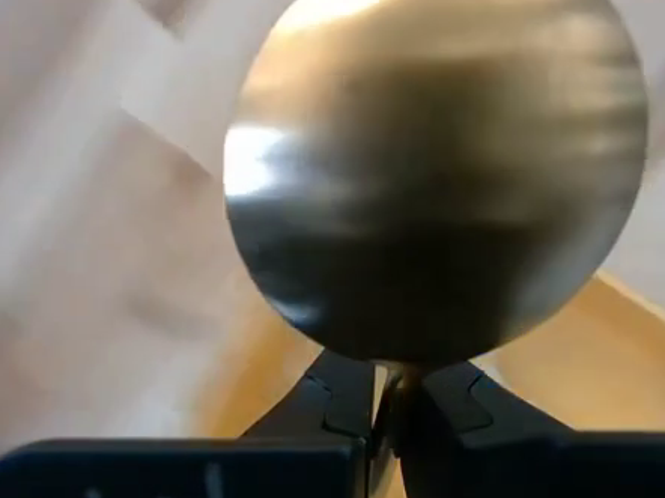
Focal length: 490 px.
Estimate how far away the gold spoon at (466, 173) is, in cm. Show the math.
Real size ≈ 5.5 cm
Opposite edges: (226, 173), (641, 173)
Size in the image = 641 - 226 = 415 px
Distance from the camera = focal length × real size / size in the image = 490 × 5.5 / 415 = 6.5 cm
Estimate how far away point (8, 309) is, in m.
0.21
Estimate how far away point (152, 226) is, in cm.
21.1
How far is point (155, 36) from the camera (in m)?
0.20
